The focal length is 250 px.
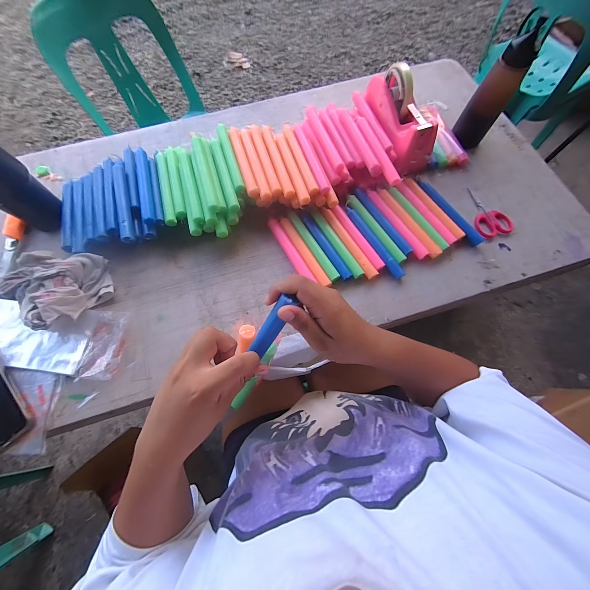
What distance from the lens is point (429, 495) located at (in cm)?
20.4

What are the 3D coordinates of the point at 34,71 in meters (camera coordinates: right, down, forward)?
(-1.815, -1.557, 1.753)

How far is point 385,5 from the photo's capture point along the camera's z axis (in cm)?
179.7

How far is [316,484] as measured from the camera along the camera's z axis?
0.799 ft

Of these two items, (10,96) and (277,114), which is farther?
(10,96)

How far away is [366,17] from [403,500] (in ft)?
8.760

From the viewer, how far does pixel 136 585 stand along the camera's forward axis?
8.78 inches

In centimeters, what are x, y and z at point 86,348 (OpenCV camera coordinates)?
(-32.6, 8.3, 39.2)

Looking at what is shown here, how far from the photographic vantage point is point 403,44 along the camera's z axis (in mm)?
1665

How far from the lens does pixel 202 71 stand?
162.4 centimetres

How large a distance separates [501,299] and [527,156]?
0.857 m

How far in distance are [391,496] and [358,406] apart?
136mm

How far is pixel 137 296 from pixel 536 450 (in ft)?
1.774

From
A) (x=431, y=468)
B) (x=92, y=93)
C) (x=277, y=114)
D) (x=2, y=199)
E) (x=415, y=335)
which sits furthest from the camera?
(x=92, y=93)

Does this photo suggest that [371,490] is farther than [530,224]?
No

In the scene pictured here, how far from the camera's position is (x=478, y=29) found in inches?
63.54

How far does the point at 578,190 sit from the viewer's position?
1.479 metres

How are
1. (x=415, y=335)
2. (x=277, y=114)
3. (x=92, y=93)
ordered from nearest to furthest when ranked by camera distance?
(x=277, y=114) → (x=415, y=335) → (x=92, y=93)

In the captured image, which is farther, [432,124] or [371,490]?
[432,124]

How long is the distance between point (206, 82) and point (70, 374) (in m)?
1.912

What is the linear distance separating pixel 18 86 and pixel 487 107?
8.960 ft

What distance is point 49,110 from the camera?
159.6cm

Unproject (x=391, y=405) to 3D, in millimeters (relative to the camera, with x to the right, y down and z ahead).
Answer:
(133, 152, 346)
